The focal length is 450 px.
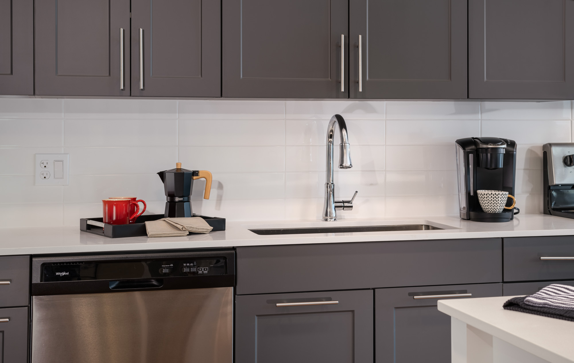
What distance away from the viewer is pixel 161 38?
5.78ft

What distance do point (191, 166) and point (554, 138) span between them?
1.86 m

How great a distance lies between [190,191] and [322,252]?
632mm

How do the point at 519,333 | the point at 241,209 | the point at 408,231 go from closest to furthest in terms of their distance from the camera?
the point at 519,333, the point at 408,231, the point at 241,209

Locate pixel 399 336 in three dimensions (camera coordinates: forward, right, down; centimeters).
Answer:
(165, 41, 57)

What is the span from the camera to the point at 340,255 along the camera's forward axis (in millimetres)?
1622

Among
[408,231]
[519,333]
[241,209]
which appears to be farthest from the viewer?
[241,209]

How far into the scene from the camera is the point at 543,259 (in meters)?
1.72

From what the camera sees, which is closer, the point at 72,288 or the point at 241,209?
the point at 72,288

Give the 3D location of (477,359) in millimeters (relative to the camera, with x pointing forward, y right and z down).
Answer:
(770, 328, 307)

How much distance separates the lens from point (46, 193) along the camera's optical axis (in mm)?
1999

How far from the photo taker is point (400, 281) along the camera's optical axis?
65.1 inches

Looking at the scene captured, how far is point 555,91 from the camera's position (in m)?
2.01

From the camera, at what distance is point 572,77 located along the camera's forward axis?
2.01 meters

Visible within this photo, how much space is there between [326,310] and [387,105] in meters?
1.10

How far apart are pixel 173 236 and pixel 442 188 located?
138cm

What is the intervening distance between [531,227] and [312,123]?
105cm

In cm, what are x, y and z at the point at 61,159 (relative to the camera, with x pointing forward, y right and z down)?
(200, -101, -10)

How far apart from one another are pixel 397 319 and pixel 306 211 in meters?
0.72

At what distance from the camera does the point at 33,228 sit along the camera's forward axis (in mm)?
1945

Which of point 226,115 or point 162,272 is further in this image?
point 226,115

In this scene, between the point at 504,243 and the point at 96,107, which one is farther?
the point at 96,107

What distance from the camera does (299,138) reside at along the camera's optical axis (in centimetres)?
216
